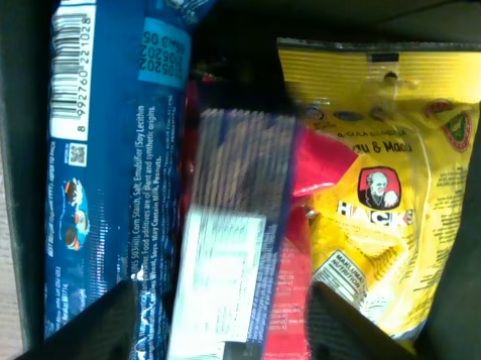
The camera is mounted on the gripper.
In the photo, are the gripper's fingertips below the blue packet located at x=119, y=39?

yes

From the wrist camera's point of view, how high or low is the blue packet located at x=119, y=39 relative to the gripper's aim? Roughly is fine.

up: 68 millimetres

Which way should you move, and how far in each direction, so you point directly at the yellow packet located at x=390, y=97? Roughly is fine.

right: 72 millimetres and up: 44 millimetres

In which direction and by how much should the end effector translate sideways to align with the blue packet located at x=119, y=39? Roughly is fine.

left: 25 millimetres

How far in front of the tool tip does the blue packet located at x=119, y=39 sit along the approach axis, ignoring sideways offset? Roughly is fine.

20 millimetres

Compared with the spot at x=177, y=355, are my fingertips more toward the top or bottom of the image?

top

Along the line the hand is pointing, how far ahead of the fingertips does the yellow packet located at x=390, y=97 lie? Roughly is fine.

67 millimetres

